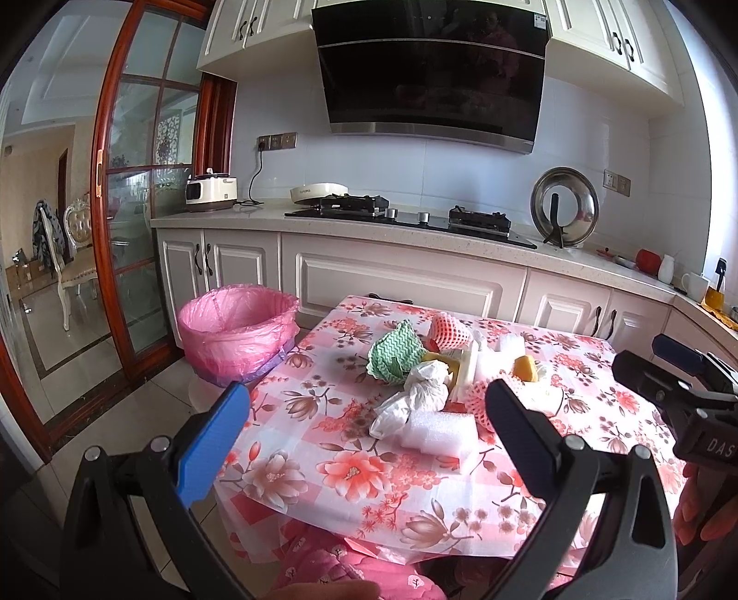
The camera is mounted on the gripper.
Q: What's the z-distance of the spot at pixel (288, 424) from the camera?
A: 0.359 metres
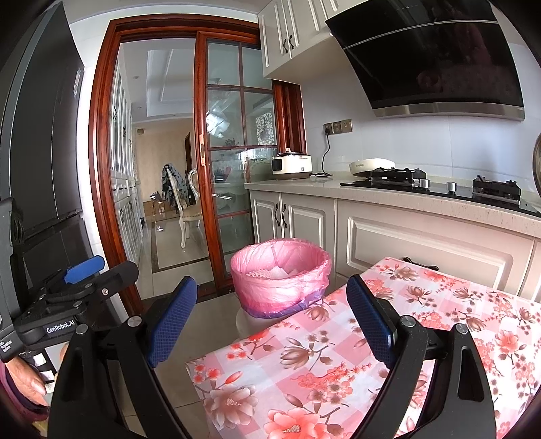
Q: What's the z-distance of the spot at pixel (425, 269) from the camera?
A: 0.470 metres
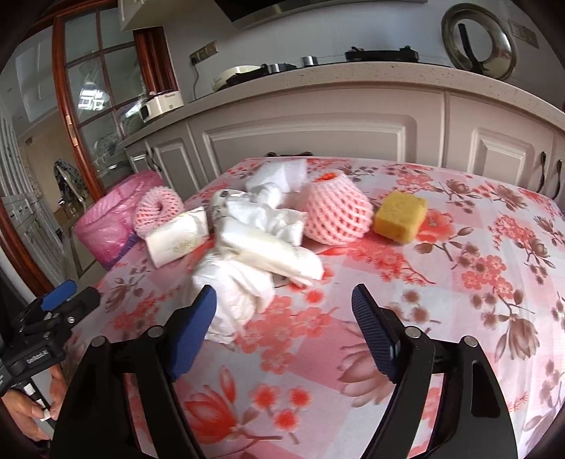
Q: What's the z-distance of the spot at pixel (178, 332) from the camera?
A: 0.075 metres
